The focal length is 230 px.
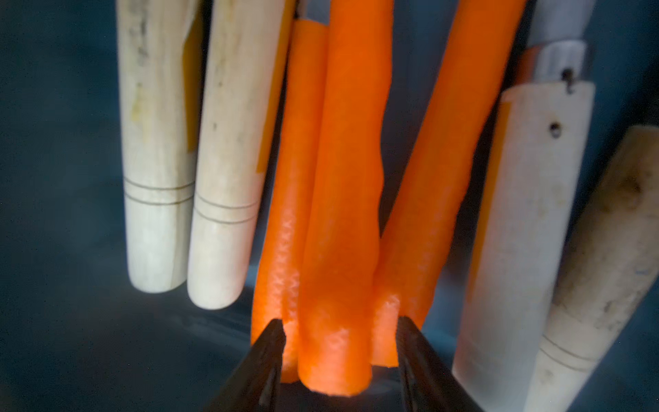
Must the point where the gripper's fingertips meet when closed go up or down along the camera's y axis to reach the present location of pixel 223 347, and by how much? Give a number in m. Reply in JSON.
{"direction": "down", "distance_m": 0.020}

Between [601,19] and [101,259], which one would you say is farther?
[101,259]

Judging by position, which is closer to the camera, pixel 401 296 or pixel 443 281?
pixel 401 296

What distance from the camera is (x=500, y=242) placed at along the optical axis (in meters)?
0.074

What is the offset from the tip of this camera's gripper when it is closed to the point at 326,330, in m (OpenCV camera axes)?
(-0.003, -0.011, -0.019)

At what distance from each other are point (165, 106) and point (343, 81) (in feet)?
0.190

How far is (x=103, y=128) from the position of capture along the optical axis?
0.267ft

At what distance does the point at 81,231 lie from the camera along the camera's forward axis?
0.084 m

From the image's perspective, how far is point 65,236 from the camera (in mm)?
80

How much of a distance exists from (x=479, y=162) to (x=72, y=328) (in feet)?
0.547

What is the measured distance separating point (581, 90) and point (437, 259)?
58mm

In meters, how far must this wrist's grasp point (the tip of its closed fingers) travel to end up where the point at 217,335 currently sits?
0.070

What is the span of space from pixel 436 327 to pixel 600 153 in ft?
0.305

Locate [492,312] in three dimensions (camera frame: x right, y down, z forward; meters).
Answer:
(0.055, 0.035, 0.079)

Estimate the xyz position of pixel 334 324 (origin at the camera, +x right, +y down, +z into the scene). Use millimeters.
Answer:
(1, 37, 76)

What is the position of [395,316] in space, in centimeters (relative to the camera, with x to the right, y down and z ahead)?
(2.2, 3.7, 8.2)

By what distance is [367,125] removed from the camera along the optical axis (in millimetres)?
72

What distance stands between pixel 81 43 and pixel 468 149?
12.4 cm

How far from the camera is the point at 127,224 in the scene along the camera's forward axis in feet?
0.299

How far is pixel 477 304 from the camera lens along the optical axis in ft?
0.267

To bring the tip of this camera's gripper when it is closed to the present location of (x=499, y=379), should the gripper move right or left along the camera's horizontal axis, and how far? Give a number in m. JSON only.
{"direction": "right", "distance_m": 0.058}

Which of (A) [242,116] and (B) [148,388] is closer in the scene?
(A) [242,116]

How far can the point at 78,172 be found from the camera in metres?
0.078

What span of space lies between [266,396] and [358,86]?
10.0 cm

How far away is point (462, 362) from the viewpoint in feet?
0.285
